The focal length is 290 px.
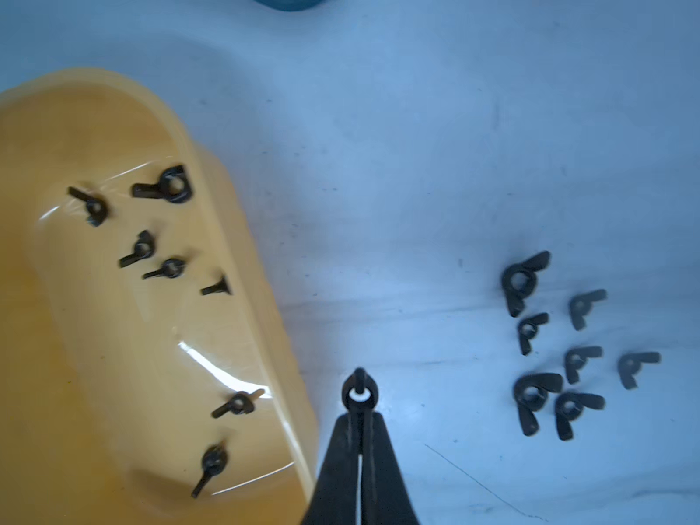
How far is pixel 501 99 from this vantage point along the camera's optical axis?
0.174m

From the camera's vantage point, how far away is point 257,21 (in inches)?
7.18

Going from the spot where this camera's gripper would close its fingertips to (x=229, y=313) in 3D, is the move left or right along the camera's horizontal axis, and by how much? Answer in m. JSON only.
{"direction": "left", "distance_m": 0.083}

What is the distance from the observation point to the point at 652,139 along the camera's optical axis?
0.169m

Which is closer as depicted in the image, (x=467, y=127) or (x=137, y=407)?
(x=467, y=127)

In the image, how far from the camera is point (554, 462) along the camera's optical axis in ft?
0.620

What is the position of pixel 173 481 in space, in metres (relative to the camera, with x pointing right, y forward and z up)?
(-0.120, 0.206, -0.139)

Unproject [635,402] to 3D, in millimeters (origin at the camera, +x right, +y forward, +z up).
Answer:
(186, 182, -85)

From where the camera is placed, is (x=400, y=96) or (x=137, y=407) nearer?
(x=400, y=96)

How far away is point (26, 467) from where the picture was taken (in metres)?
0.166

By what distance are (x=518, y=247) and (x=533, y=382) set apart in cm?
8.0

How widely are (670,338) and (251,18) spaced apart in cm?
32.1

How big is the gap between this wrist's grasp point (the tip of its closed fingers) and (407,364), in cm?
10.3

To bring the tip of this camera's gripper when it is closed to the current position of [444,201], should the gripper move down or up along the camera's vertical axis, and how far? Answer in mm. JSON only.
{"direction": "up", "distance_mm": 86}

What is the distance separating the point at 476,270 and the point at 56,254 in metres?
0.272

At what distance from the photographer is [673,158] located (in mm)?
169

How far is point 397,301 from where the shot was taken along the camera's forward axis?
18.9 centimetres

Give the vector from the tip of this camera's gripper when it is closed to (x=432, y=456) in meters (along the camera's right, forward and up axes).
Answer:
(0.050, 0.100, -0.071)

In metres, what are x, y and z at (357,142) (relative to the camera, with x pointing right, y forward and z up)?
(0.005, 0.183, 0.069)

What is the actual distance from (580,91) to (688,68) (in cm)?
6.2

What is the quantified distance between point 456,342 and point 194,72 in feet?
0.752

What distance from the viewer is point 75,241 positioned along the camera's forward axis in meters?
0.199

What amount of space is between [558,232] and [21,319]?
1.088 ft

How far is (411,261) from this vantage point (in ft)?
0.611
